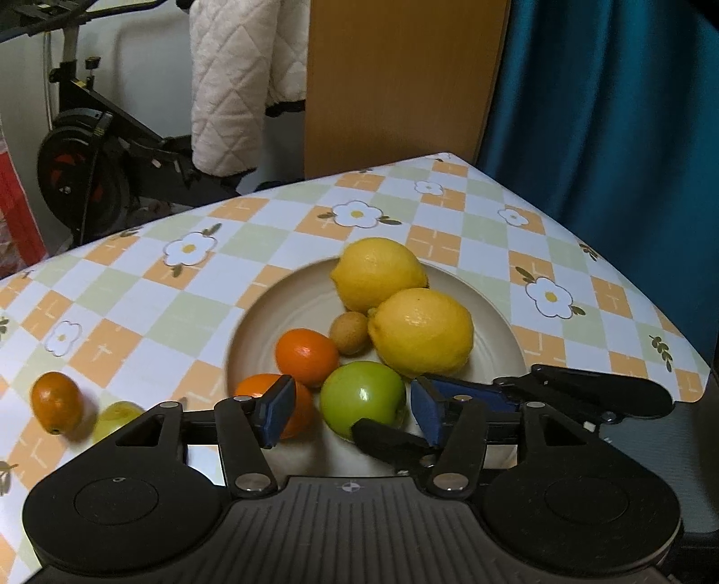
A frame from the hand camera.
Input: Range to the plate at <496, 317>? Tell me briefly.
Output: 230 mm.
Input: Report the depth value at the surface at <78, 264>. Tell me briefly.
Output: Approximately 280 mm.
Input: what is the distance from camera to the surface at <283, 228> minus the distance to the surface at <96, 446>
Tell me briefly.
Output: by 271 mm
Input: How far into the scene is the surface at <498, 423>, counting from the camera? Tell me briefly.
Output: About 93 mm from the camera.
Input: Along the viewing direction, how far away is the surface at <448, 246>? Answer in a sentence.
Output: It's roughly 327 mm from the lens.
